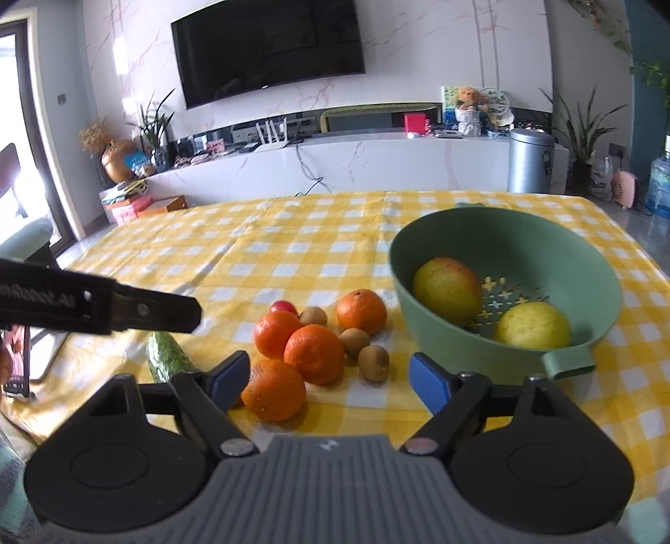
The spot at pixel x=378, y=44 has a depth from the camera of 143 cm.
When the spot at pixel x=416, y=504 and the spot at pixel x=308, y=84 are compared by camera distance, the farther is the spot at pixel x=308, y=84.
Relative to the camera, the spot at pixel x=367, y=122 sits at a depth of 176 cm.
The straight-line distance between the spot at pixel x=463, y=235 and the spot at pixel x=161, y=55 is 245 cm.
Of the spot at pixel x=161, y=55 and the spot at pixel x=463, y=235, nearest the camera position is the spot at pixel x=463, y=235.
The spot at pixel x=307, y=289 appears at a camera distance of 35 cm.
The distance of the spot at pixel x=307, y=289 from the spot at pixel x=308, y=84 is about 178 cm.
